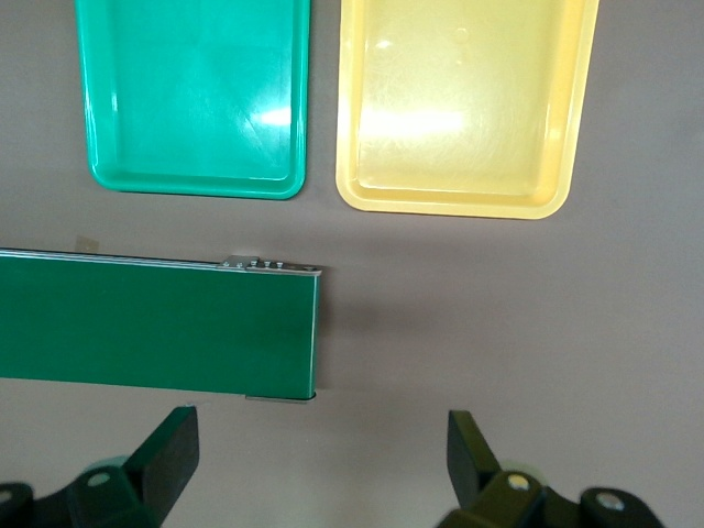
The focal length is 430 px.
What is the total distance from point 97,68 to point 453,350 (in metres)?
0.542

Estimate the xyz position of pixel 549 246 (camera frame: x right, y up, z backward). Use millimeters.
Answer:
(239, 23, -521)

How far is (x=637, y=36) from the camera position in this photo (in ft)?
1.524

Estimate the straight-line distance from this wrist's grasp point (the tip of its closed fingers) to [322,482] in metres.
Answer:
0.509

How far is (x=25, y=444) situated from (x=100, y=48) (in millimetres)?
551

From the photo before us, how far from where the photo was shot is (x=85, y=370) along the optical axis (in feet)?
1.626

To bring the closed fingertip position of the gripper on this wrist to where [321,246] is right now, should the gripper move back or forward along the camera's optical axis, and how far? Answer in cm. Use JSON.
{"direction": "forward", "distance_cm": 36.6}

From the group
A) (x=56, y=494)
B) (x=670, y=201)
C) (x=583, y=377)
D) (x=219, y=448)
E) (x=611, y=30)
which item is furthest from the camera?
(x=219, y=448)

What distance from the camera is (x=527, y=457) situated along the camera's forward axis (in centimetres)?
58.7

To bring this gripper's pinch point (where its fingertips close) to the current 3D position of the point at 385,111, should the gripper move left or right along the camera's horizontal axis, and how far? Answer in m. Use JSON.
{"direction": "right", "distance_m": 0.046}

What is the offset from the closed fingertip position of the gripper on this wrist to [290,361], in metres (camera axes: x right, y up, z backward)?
(-0.063, -0.050, -0.327)

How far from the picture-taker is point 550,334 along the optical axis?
1.793 feet

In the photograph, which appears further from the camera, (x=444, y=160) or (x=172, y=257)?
(x=172, y=257)

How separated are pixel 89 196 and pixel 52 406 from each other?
30.7cm

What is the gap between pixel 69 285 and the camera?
1.557 ft

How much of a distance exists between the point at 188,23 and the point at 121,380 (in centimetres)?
41.8

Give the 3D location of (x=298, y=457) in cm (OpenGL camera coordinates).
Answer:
(-7.9, -27.0, -59.8)

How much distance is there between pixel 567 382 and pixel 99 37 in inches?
27.81

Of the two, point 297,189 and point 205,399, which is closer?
point 297,189

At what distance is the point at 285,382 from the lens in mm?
496

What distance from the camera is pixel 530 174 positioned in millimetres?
501

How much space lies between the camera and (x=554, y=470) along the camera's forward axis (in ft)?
1.938

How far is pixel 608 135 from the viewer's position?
489 millimetres

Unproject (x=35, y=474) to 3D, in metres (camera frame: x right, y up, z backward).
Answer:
(-0.466, -0.305, -0.617)

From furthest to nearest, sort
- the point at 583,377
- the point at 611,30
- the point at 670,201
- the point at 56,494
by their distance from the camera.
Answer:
the point at 583,377 → the point at 670,201 → the point at 611,30 → the point at 56,494

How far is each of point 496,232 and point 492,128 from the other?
0.123m
